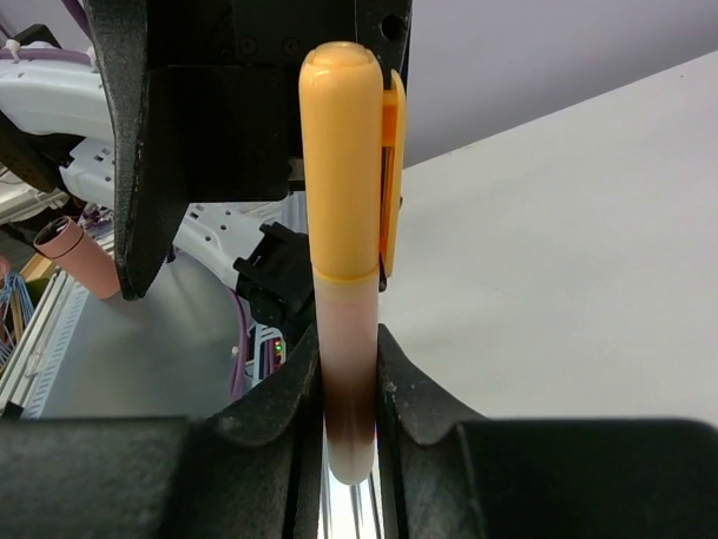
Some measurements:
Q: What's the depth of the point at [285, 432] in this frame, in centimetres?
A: Approx. 7.0 centimeters.
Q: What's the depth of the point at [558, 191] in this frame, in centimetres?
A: Approx. 56.4 centimeters.
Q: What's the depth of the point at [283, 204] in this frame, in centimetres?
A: Approx. 75.6 centimeters.
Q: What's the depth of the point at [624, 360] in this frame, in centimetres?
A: Approx. 40.8 centimeters.
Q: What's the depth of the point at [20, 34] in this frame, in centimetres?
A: Approx. 38.3 centimeters.
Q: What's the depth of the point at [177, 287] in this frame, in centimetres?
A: Approx. 71.7 centimeters.
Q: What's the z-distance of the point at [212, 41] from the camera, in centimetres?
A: Approx. 16.0 centimeters.
